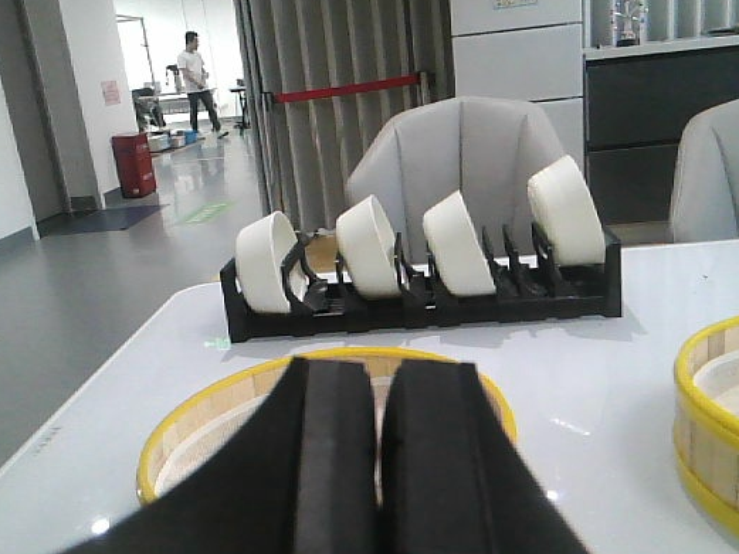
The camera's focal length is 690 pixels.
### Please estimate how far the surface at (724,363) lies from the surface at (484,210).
1095 millimeters

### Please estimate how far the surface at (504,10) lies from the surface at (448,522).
3430 millimeters

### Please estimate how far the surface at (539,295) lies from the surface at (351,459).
649 millimeters

